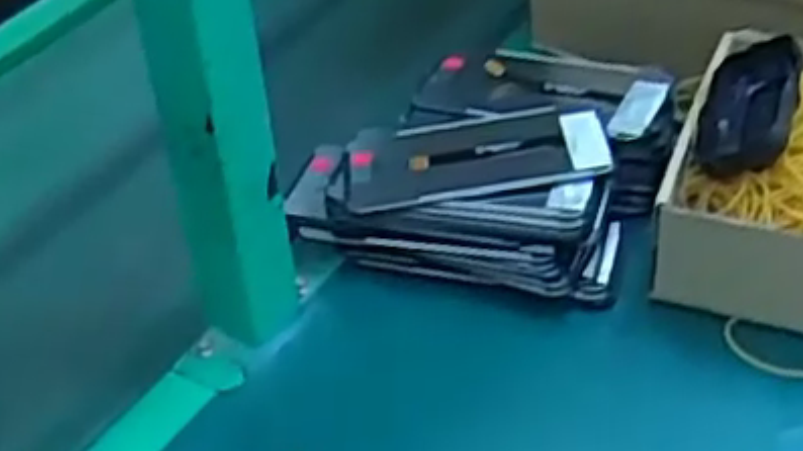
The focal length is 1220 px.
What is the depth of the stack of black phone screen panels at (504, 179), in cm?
76.9
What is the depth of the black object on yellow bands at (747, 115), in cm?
69.9
